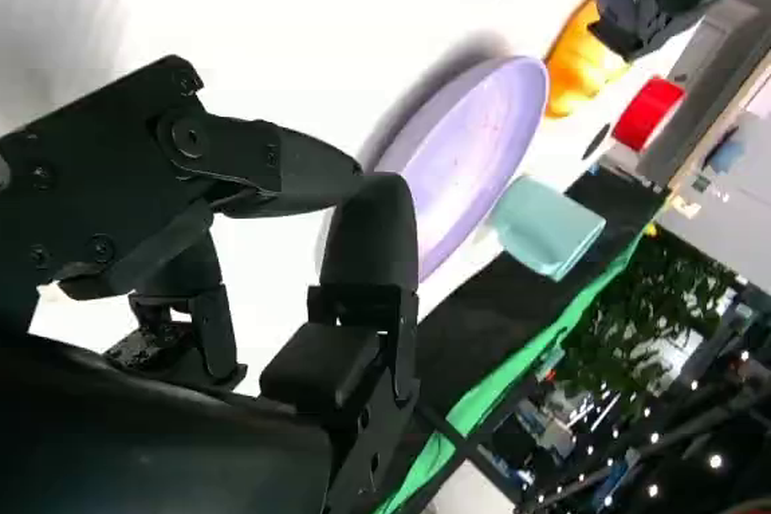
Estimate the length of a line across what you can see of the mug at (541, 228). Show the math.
Real span ≈ 8.4 cm
Opposite edges: (520, 261), (565, 194)
Span in the image = √((565 - 520)² + (261 - 194)²) = 81 px
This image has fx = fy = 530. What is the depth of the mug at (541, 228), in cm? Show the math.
Depth = focal length × real span / span in the image = 530 × 8.4 / 81 = 55.0 cm
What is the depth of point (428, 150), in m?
0.340
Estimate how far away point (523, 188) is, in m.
0.545
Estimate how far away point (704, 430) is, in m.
4.732
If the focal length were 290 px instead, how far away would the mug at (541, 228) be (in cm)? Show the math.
Depth = focal length × real span / span in the image = 290 × 8.4 / 81 = 30.1 cm
